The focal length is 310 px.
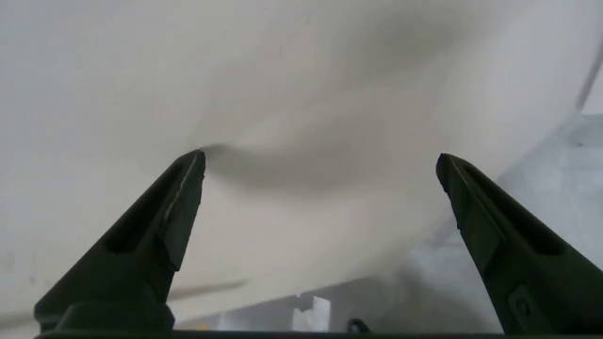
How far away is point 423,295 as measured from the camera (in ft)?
2.170

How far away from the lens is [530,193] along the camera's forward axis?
0.589 m

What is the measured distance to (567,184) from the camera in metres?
0.555

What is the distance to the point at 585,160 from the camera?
0.546m

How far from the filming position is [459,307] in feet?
2.029

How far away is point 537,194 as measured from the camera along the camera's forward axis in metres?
0.580

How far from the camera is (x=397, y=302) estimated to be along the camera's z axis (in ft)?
2.276
